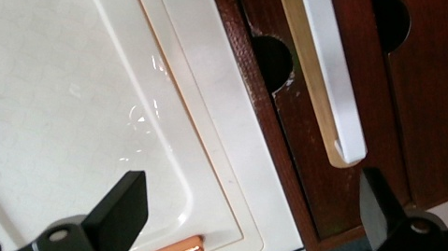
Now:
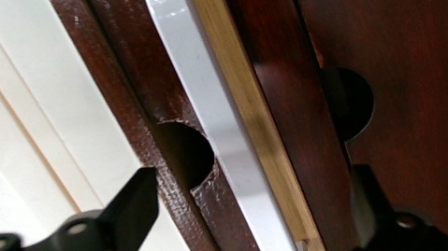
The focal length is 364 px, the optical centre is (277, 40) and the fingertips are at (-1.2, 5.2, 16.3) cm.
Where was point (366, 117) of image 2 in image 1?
[404, 34]
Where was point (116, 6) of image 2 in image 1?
out of view
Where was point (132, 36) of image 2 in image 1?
out of view
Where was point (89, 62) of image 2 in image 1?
out of view
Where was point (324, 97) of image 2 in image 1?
[374, 19]
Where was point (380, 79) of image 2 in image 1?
[415, 6]
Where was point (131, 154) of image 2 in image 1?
[232, 60]
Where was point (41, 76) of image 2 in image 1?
out of view
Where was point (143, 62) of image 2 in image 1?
out of view
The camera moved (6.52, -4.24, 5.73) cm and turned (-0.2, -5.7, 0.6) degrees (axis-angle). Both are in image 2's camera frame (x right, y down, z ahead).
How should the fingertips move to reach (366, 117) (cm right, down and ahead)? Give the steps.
Same point in image 1: (404, 34)
Lens distortion: small
Corrected for the turn = (404, 34) rotated by (0.2, 5.7, -0.6) degrees = (446, 31)
Parallax in y = 31 - 117 = -86 px
Pixels from centre = 31 - 40 = -9 px
Depth = (focal length · move down - pixels from centre · move ahead) / parallax = (364 · (-4.24) - (-9) · 5.73) / (-86) = (-1543.36 - (-51.57)) / (-86) = -1491.79 / (-86) = 17.3 cm
Right of the camera = (x - centre x) · depth / focal length = (366 - 277) · 17.3 / 364 = 4.2 cm
Down from the camera = (y - centre y) · depth / focal length = (117 - 40) · 17.3 / 364 = 3.7 cm
Offset = (right, down, depth) - fingertips = (4.2, 3.7, 17.3) - (-1.2, 5.2, 16.3) = (5.4, -1.5, 1.0) cm
Would the fingertips close on that exact spot? no
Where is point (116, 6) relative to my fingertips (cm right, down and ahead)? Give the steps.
Same point in image 1: out of view, so can't triangulate
Depth by eye ≈ 15.2 cm
Right of the camera = (x - centre x) · depth / focal length = (116 - 277) · 15.2 / 364 = -6.7 cm
Down from the camera = (y - centre y) · depth / focal length = (6 - 40) · 15.2 / 364 = -1.4 cm
Offset = (right, down, depth) - fingertips = (-6.7, -1.4, 15.2) - (-1.2, 5.2, 16.3) = (-5.5, -6.6, -1.1) cm
Would the fingertips close on that exact spot? no
